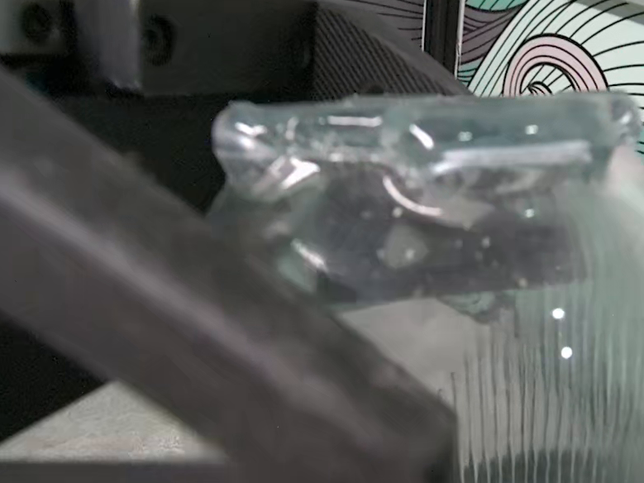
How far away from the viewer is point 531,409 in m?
0.060

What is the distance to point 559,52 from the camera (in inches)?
20.64

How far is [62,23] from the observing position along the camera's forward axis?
108mm

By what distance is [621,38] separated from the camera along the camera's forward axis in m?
0.454

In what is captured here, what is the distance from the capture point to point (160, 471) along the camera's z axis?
5.5 cm

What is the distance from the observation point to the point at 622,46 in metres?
0.453

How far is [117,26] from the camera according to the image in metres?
0.106
